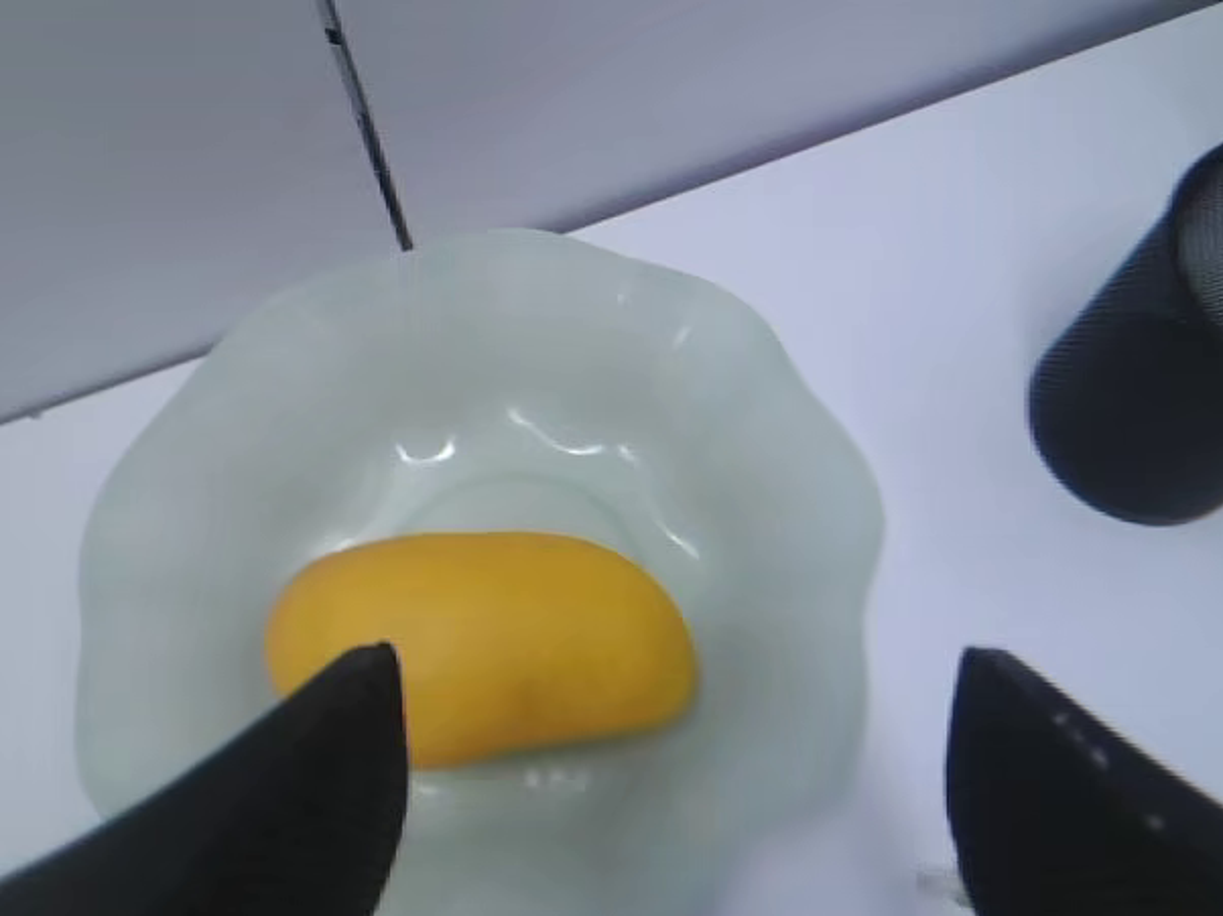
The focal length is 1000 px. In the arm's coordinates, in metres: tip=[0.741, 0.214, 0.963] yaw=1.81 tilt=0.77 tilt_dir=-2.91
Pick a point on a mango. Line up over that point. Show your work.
Mango: at (535, 640)
Spot straight below the gripper: (656, 819)
Error right in the picture ≈ -0.032 m
Error up in the picture ≈ 0.041 m
Picture right, in the arm's axes = (cos(yaw), sin(yaw)) = (cos(1.81), sin(1.81)) = (-0.237, 0.972)
Picture up, in the arm's axes = (-sin(yaw), cos(yaw)) = (-0.972, -0.237)
Move = error right × picture right + error up × picture up = -0.032 × (-0.237, 0.972) + 0.041 × (-0.972, -0.237) = (-0.032, -0.041) m
New position = tip + move = (0.741, 0.214) + (-0.032, -0.041) = (0.709, 0.173) m
Length of the move = √((-0.032)² + (-0.041)²) = 0.052 m
Lined up before the move (within 0.02 m)? 0.052 ≥ 0.02, so no
